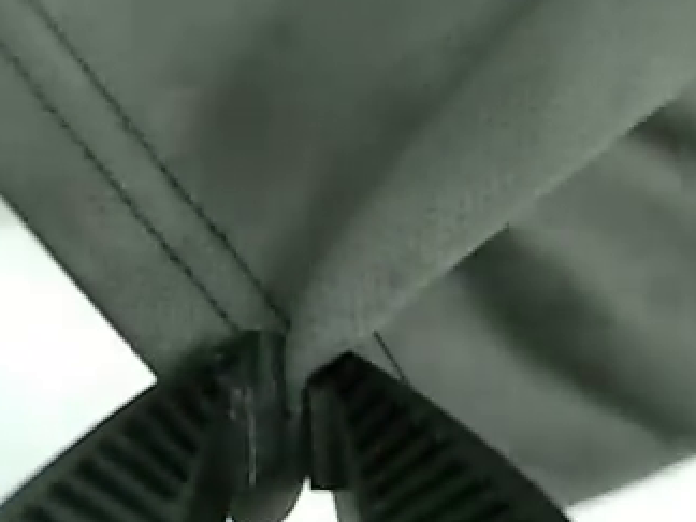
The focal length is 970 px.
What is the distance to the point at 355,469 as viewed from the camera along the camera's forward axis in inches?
4.11

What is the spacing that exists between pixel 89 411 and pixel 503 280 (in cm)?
8.3

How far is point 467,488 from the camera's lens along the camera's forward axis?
99mm

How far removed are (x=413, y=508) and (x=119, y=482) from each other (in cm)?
3.0

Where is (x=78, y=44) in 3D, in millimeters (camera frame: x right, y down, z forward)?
(-42, -33, 148)

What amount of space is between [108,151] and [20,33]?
2.2 centimetres

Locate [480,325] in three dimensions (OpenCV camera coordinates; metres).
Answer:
(0.024, 0.012, 0.176)

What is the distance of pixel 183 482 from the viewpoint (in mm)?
102

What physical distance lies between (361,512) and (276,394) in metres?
0.032

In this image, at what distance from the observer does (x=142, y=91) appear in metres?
0.151

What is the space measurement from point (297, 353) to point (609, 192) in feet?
0.223

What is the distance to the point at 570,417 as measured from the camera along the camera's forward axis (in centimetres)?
18.6

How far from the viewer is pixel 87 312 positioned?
17.8 centimetres

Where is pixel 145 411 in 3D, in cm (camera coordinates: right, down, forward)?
(-2.3, 1.7, 11.2)

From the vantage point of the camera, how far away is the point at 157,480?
0.102 m

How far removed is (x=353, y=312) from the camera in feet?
0.441

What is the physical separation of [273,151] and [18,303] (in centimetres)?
5.9

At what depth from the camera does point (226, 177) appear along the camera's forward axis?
0.503ft
